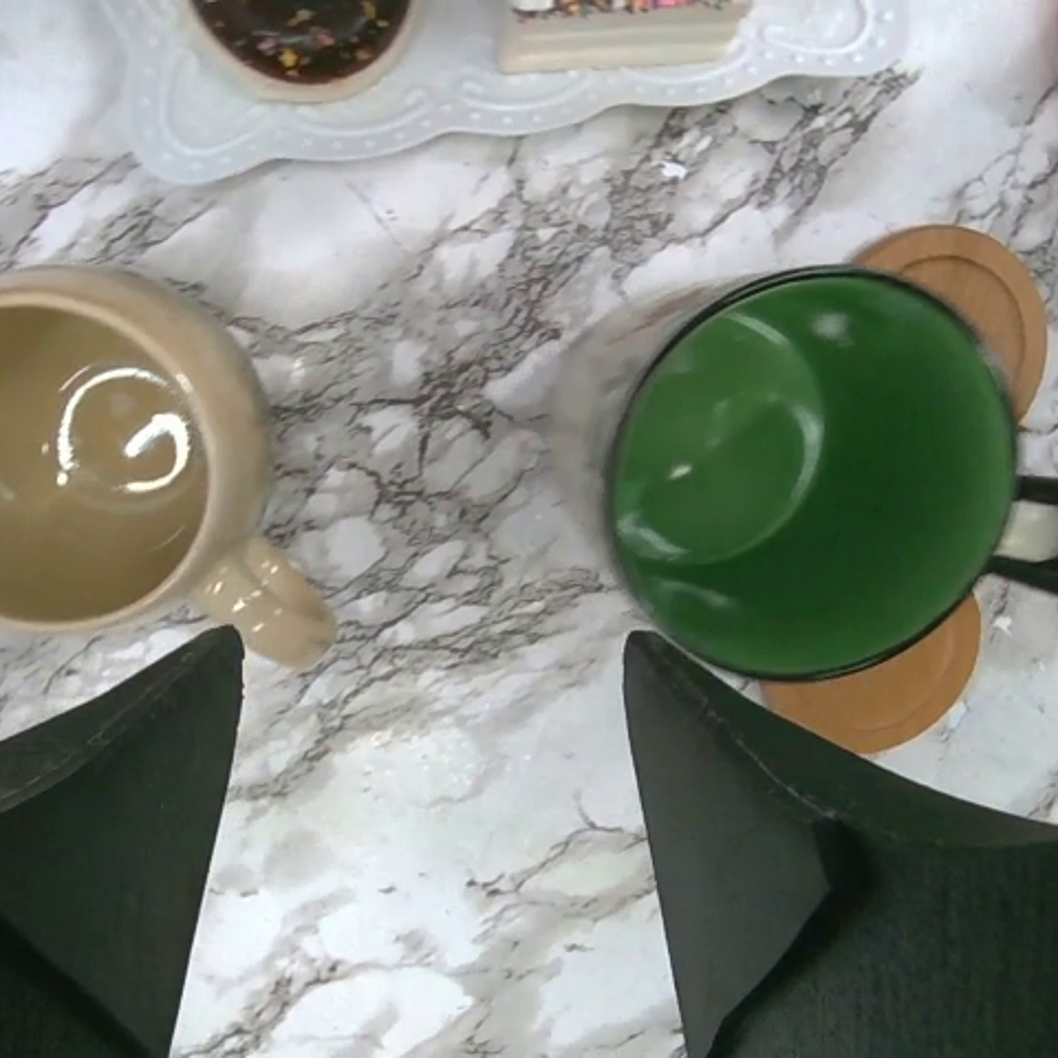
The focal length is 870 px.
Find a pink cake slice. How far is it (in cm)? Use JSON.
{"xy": [547, 34], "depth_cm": 25.4}
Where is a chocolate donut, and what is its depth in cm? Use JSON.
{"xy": [298, 42], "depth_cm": 24.4}
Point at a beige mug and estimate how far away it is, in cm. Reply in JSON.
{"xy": [62, 435], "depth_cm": 28.3}
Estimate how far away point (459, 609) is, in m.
0.321
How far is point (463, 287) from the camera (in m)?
0.297
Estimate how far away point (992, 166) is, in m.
0.307
